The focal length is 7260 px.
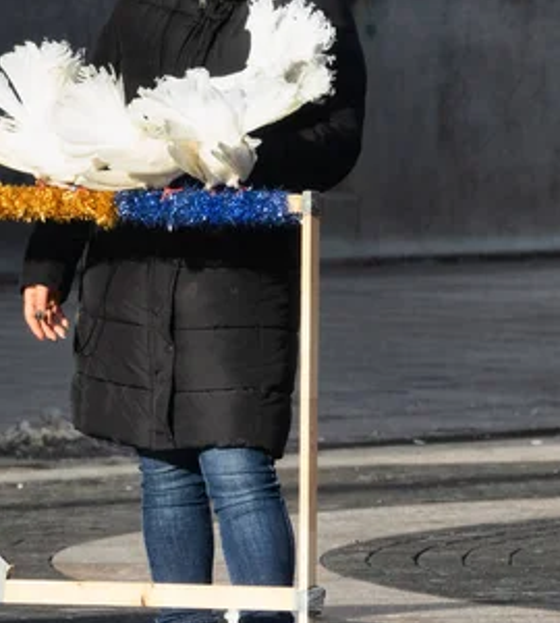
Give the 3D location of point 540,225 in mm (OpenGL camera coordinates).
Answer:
(1685, 557, -47026)

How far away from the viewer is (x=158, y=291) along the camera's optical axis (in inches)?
547

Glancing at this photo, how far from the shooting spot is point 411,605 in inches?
720

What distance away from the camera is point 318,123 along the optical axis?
1384 cm

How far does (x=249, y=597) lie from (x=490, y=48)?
32590mm

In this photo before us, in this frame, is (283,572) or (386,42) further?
(386,42)

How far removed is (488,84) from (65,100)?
3270cm

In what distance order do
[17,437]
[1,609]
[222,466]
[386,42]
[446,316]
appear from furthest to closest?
[386,42], [446,316], [17,437], [1,609], [222,466]

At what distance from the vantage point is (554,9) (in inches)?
1848

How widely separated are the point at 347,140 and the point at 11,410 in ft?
48.1

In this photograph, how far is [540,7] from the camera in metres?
46.8

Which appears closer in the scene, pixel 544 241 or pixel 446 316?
pixel 446 316

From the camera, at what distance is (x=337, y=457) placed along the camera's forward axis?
26.0 m

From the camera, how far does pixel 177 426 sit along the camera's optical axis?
13.8 metres

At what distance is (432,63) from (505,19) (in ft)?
3.62

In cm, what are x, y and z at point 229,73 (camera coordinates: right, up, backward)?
(-10, 45, -1387)

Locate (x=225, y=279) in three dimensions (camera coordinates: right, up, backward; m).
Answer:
(-0.10, 0.06, -13.86)

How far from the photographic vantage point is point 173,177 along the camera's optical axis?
13.5m

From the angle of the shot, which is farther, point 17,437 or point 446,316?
point 446,316

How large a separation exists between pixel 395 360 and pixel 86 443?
6851 mm

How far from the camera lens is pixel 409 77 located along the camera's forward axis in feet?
148

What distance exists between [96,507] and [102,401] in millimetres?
8806

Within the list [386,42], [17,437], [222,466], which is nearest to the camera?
[222,466]
